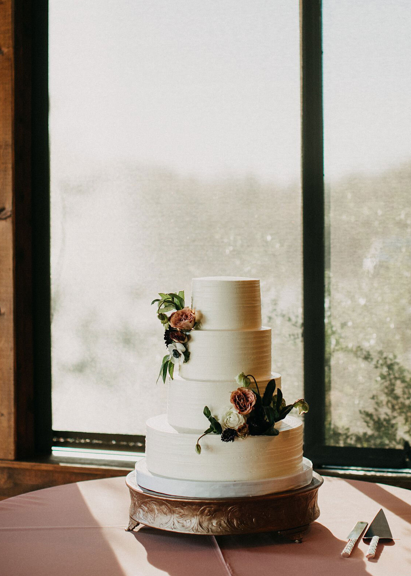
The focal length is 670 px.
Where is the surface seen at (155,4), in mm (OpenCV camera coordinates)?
(-187, -1056, 2442)

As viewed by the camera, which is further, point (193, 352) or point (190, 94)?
point (190, 94)

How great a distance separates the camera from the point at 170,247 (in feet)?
8.05

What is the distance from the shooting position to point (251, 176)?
2.37m

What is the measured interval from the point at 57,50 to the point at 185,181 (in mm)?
726

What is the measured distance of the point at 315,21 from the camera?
229 centimetres

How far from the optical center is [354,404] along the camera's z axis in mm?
2288

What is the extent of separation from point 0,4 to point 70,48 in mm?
286

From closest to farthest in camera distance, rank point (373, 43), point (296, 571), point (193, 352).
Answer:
point (296, 571), point (193, 352), point (373, 43)

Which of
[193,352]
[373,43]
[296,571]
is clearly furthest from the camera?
[373,43]

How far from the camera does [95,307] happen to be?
2.52 meters

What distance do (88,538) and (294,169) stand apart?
1.42 metres

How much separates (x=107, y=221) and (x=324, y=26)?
1056mm

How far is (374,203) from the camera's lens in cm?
225

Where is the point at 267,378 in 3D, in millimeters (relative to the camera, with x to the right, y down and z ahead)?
(137, 201, 1488)

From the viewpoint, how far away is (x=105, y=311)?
252 centimetres

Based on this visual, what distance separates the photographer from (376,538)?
1349 millimetres

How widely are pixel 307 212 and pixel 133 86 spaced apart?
81 cm

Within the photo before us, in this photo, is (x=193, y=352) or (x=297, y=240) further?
(x=297, y=240)

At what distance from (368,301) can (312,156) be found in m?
0.54

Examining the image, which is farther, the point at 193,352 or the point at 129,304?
the point at 129,304

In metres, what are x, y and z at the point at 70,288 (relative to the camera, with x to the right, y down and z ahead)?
(-0.51, 0.00, 2.55)

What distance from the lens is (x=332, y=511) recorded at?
5.27 feet
